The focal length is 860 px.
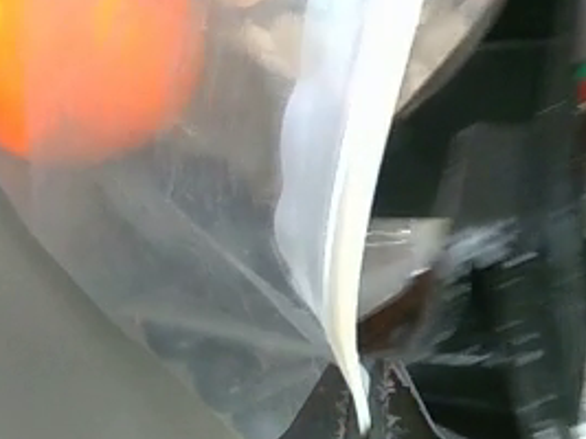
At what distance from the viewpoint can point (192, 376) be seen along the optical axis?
29.5cm

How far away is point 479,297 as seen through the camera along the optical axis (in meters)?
0.13

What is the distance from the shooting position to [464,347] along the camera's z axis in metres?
0.14

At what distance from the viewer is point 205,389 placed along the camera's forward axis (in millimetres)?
295

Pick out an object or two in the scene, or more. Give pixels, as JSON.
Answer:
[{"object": "orange ball", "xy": [66, 31]}, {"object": "zip-top bag", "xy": [176, 249]}]

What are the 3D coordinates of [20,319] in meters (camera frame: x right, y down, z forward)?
(-0.088, 0.033, 0.283)

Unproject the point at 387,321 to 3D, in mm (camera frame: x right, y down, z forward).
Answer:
(18, 19, 162)

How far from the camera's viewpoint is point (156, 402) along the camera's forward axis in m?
0.29

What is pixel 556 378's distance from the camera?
0.431ft

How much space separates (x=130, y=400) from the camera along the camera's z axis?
0.29 meters

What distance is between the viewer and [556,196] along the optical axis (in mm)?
113
